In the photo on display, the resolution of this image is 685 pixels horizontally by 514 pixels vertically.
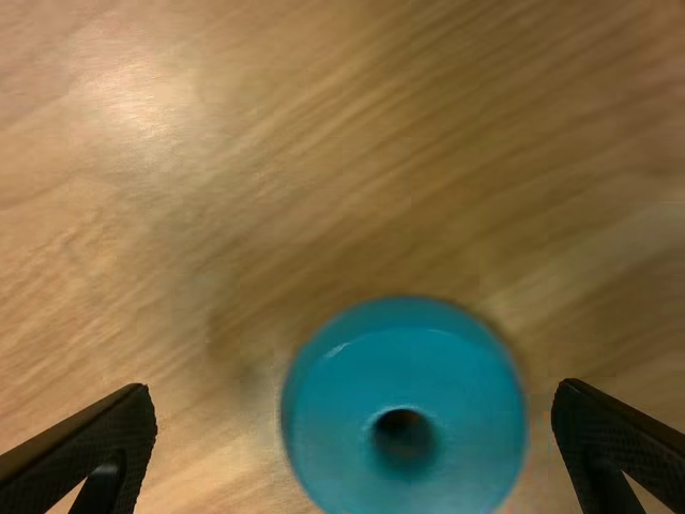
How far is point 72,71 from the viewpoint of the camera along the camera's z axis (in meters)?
0.107

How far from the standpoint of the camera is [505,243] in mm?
109

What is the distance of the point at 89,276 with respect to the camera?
0.116 m

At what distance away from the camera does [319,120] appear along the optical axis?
0.106 meters

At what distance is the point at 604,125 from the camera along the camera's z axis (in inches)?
4.03

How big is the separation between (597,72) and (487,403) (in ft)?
0.274

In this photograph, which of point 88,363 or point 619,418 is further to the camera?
point 88,363

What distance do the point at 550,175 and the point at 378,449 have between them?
3.18 inches

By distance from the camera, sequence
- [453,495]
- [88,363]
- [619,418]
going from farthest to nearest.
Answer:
[88,363], [453,495], [619,418]

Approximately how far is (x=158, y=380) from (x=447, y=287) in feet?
0.283

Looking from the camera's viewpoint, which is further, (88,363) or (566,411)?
(88,363)

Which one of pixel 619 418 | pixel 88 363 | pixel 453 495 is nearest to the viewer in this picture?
pixel 619 418

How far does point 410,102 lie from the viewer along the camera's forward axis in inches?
4.10

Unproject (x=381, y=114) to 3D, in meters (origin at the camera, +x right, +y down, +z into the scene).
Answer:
(0.009, -0.035, 0.105)

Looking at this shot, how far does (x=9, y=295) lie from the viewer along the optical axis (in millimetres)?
119

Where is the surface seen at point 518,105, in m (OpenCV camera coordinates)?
(0.043, -0.037, 0.103)

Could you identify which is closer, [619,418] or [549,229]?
[619,418]

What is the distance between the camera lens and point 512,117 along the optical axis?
0.103m

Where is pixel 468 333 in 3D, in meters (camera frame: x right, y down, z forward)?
(0.028, 0.018, 0.096)

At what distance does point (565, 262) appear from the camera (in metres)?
0.109

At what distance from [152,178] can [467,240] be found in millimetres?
85

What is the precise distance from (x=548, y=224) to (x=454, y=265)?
26 mm

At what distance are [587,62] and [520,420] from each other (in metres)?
0.087
